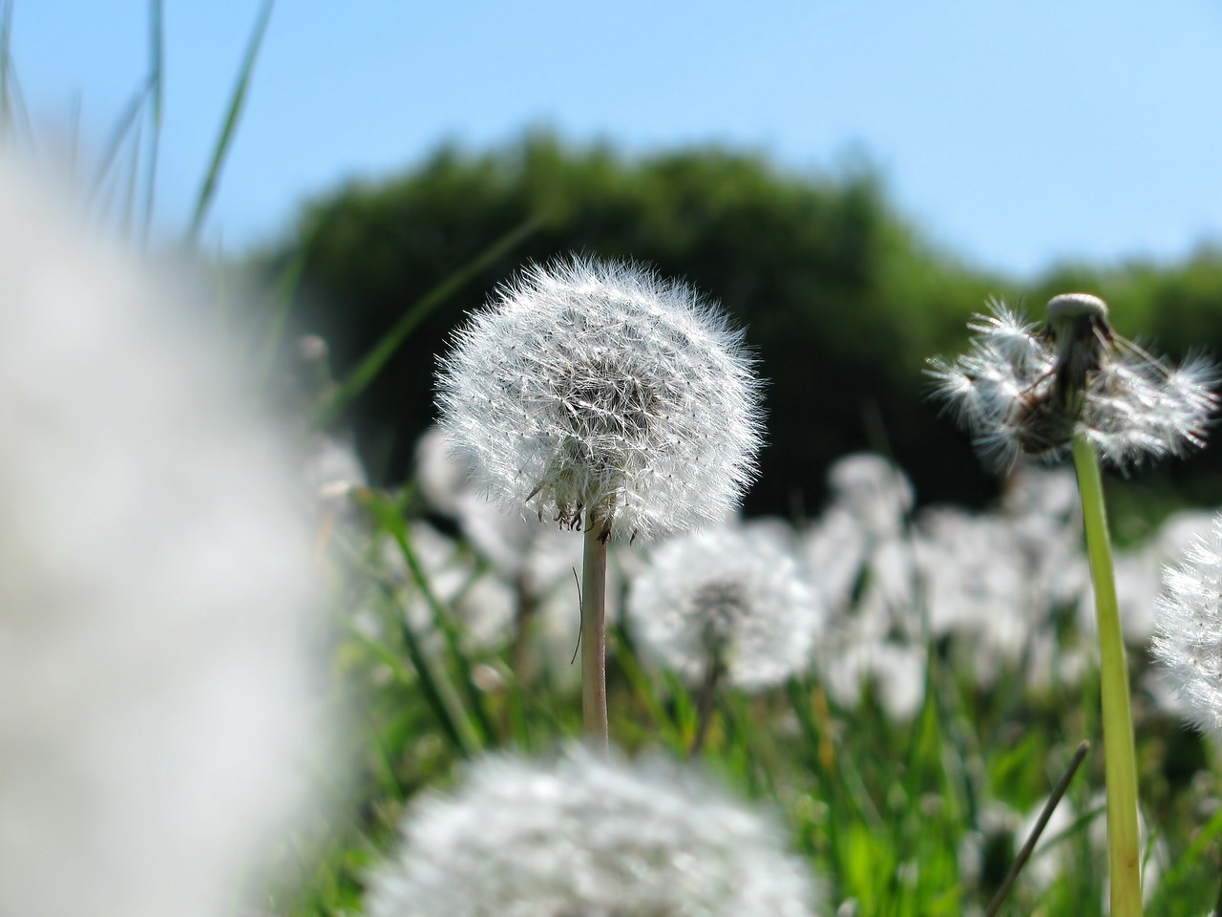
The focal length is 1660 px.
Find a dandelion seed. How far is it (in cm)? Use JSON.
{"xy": [602, 400], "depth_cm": 22.1}
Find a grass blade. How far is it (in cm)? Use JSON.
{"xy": [417, 317], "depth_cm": 32.7}
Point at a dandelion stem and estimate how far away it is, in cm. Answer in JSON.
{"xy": [594, 629], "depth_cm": 19.6}
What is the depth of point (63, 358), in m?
0.159
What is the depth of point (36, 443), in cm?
15.4
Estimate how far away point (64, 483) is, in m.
0.155
